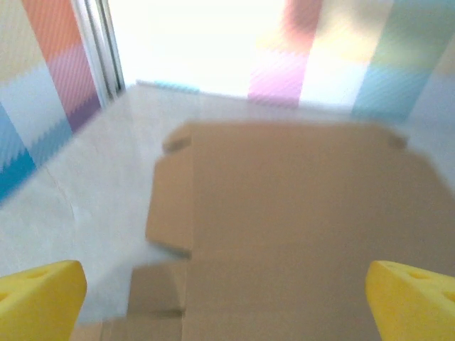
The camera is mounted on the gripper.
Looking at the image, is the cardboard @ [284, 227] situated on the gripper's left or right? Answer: For the cardboard @ [284, 227], it's right.
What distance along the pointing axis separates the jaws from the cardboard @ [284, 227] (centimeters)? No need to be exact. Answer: About 17 cm, forward only.
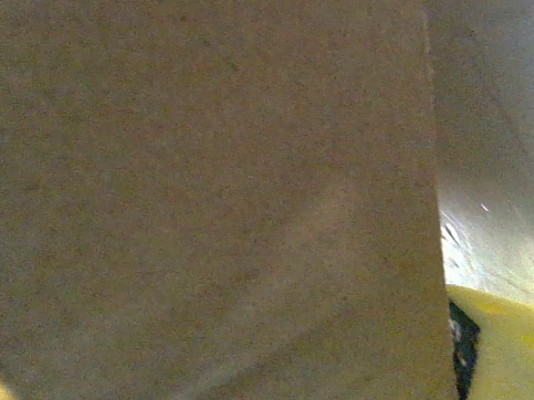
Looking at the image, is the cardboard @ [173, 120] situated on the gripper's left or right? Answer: For the cardboard @ [173, 120], it's left.
